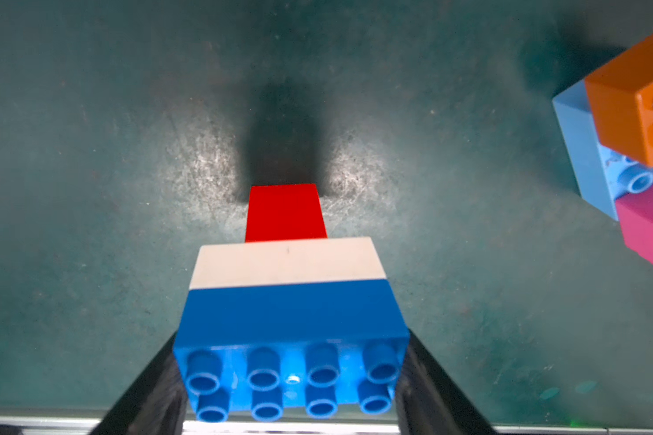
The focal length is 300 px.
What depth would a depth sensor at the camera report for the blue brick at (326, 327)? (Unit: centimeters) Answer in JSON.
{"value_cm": 7.7}
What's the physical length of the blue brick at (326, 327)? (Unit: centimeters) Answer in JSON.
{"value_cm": 5.9}
